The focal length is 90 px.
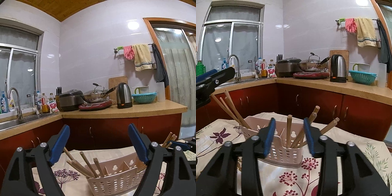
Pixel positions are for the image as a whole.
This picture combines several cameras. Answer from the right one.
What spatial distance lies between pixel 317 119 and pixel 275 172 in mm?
542

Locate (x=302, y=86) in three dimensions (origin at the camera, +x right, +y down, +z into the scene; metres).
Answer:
(0.071, -0.096, 0.739)

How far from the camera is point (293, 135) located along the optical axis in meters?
0.27

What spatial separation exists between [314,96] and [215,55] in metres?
1.60

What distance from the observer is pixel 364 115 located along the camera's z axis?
17.20 inches

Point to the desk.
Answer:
[372, 152]

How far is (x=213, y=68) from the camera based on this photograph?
1016 mm

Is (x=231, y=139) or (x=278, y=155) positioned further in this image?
(x=231, y=139)

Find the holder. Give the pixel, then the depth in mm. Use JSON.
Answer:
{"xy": [283, 155], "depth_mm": 224}

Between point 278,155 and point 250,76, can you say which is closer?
point 278,155

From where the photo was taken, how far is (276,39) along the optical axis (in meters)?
1.49

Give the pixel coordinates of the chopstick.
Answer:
[288,131]

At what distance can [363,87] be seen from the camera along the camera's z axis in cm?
51.4

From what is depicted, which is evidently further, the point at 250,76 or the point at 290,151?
the point at 250,76

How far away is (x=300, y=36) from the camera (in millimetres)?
1284

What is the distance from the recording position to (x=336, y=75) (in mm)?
670

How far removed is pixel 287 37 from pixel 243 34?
0.82 metres

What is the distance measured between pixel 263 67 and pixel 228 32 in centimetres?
98.6

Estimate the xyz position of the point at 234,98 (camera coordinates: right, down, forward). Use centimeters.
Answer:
(-54.3, 0.5, 72.1)

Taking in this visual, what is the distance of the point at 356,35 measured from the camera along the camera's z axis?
2.200 ft
